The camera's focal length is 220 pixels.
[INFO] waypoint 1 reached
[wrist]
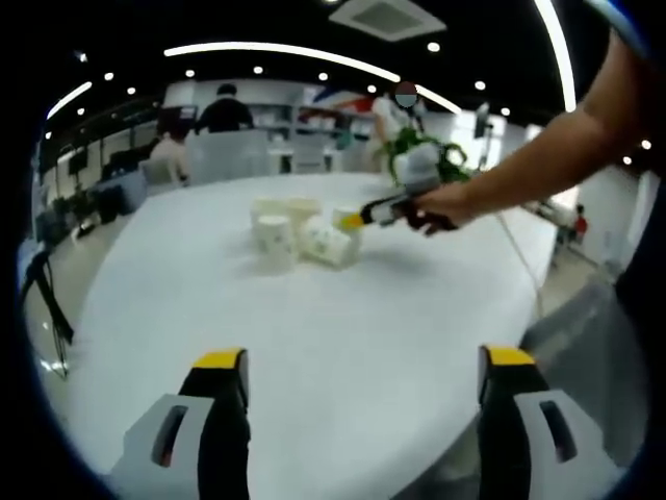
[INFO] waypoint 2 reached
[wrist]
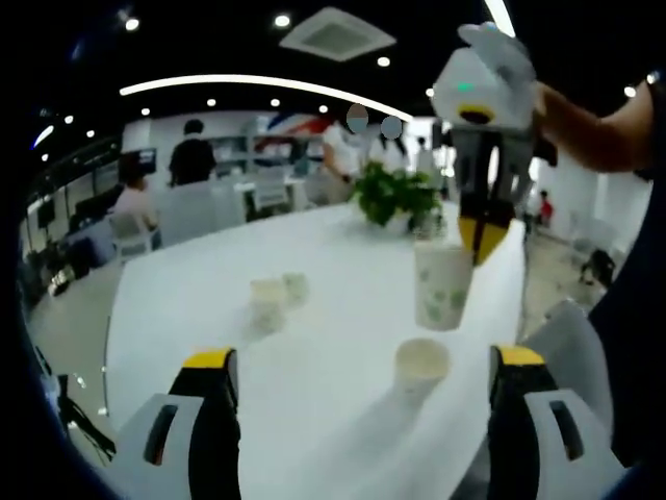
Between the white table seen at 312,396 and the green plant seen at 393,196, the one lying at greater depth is the green plant.
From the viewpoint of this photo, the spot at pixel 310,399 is 27.1 cm away.
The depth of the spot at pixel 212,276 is 56.3 cm.
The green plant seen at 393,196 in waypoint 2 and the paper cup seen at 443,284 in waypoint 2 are 65.3 cm apart.
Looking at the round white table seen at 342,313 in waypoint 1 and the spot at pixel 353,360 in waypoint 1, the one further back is the round white table seen at 342,313 in waypoint 1.
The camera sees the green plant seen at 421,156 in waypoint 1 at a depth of 30.5 cm.
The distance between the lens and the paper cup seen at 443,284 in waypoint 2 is 19.3 cm.
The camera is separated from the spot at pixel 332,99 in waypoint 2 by 544.3 cm.
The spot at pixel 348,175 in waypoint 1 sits 127.7 cm from the camera.
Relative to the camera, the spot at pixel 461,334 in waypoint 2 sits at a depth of 40.2 cm.
